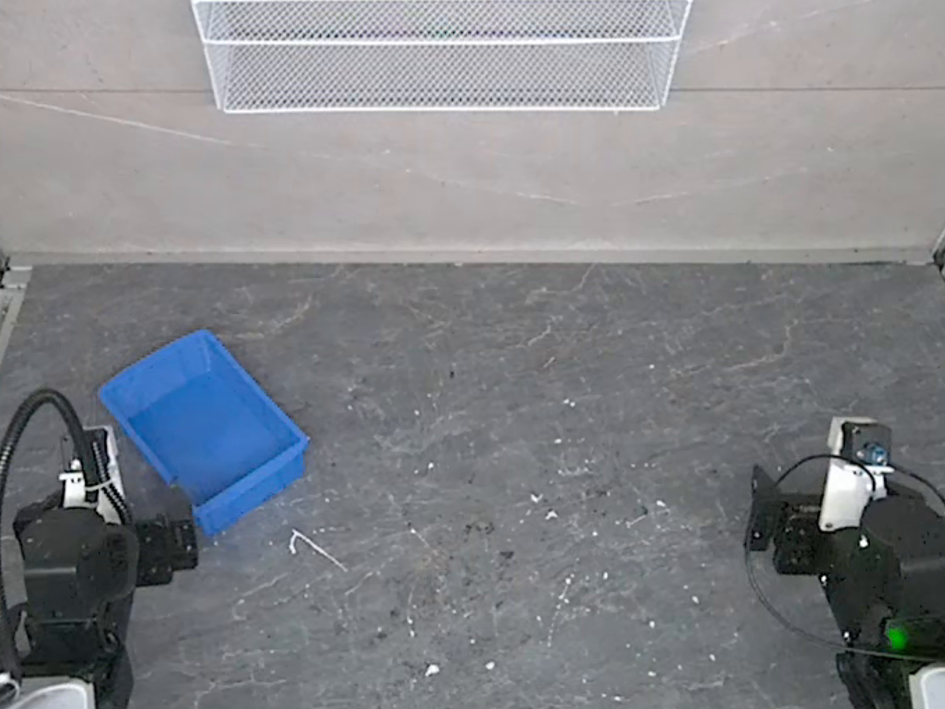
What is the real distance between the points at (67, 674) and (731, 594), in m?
0.605
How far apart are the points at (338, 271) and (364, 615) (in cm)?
45.2
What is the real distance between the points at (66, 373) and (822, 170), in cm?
89.8
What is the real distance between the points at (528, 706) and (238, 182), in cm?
66.8
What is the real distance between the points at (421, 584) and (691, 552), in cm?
26.5
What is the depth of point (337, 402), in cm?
110.0
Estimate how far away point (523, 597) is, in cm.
95.9
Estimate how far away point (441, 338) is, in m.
1.164
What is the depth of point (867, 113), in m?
1.111
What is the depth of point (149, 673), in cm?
90.7
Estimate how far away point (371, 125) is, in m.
1.133
